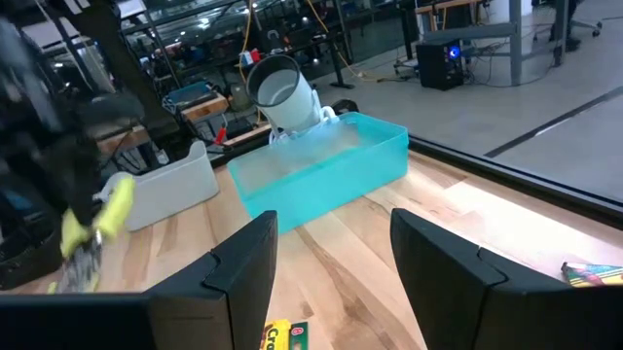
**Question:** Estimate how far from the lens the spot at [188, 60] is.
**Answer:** 373.9 centimeters

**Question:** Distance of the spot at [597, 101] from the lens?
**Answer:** 223.0 centimeters

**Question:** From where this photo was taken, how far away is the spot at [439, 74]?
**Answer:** 330.3 centimeters

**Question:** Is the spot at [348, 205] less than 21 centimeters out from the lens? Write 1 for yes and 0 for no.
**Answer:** 0

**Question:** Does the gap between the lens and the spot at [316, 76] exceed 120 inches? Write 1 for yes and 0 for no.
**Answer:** 1

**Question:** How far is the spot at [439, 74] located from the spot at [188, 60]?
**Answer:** 283.4 centimeters

